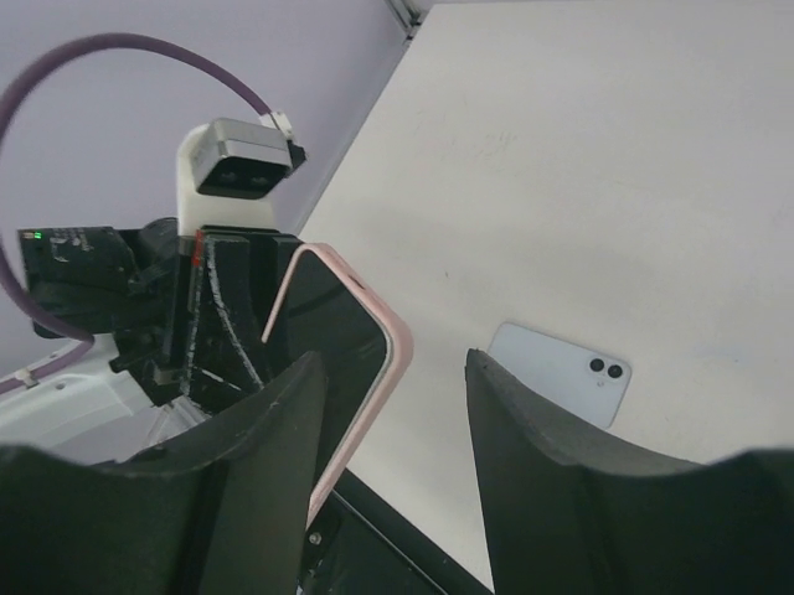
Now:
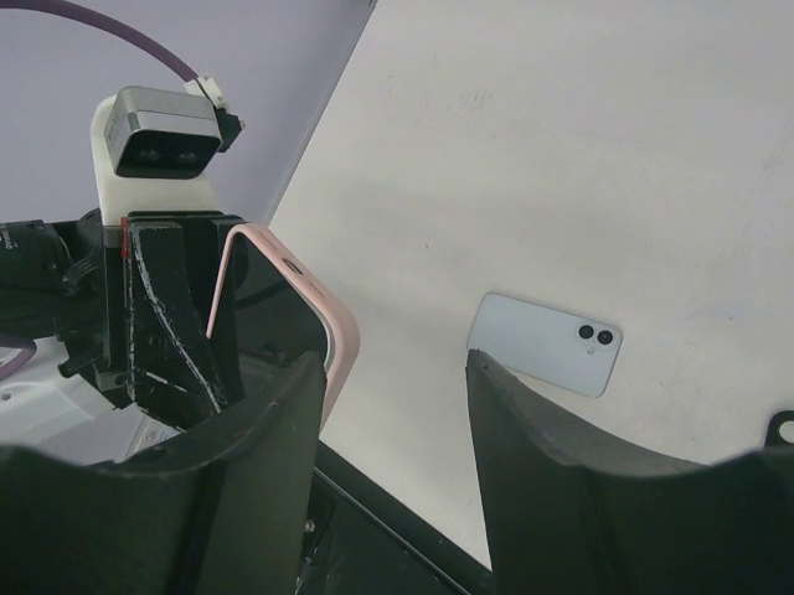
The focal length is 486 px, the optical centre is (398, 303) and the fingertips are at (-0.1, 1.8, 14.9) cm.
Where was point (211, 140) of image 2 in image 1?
[283, 168]
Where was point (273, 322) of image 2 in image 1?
[316, 332]
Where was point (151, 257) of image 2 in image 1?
[222, 266]
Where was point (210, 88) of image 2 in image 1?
[282, 122]
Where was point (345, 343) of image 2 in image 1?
[401, 353]
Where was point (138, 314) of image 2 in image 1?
[201, 316]
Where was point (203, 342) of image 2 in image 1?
[259, 346]
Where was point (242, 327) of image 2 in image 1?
[292, 334]
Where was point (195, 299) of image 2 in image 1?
[254, 306]
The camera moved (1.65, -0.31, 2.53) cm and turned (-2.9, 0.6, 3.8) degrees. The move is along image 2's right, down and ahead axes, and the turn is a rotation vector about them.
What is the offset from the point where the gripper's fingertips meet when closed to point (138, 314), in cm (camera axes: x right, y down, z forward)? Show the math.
Same point in image 1: (201, 316)
Lens distortion: small
Corrected for the turn = (201, 316) rotated by (2.9, -0.6, -3.8) degrees = (196, 305)
Disparity in x = 196 - 138 = 58 px
Pixels from centre = 196 - 398 = -202 px
Depth = (focal length × move right - pixels from centre × move ahead) / disparity = (486 × 1.65 - (-202) × 2.53) / 58 = (801.9 - (-511.06)) / 58 = 1312.96 / 58 = 22.6 cm
Right of the camera = (x - centre x) × depth / focal length = (138 - 398) × 22.6 / 486 = -12.1 cm
Down from the camera = (y - centre y) × depth / focal length = (314 - 303) × 22.6 / 486 = 0.5 cm
Offset = (right, down, depth) - fingertips = (-12.1, 0.5, 22.6) - (-0.1, 1.8, 14.9) = (-12.0, -1.3, 7.7) cm
Between the fingers? no
